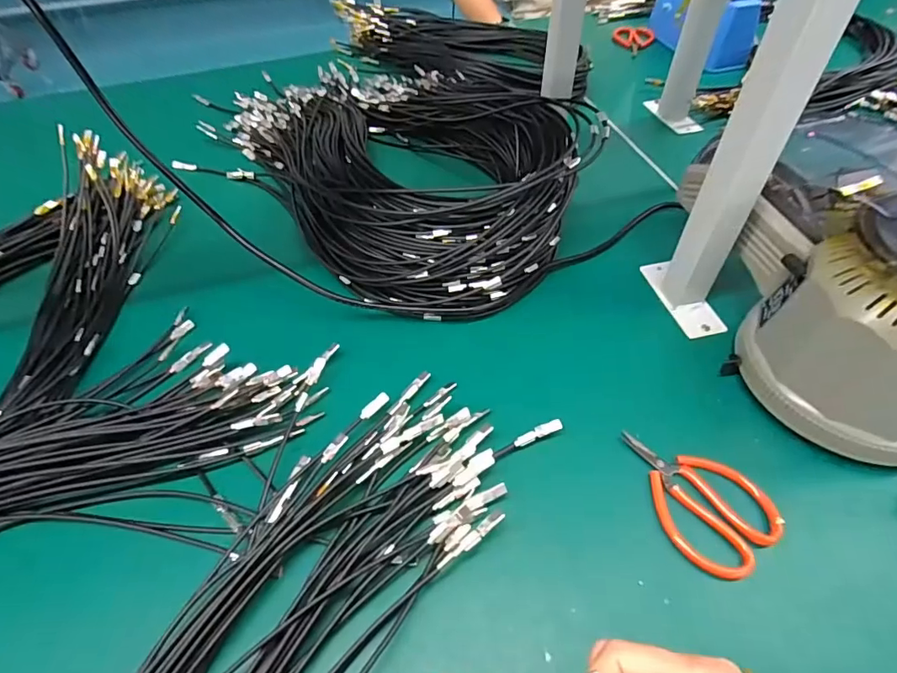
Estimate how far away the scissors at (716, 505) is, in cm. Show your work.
Edges: (621, 437), (753, 554)
True span across the view ≈ 12.6 cm
Apparent span = √((753 − 621)² + (554 − 437)²) = 176 px
Focal length ≈ 500 px
Distance = focal length × true span ÷ apparent span = 500 × 12.6 ÷ 176 = 35.8 cm
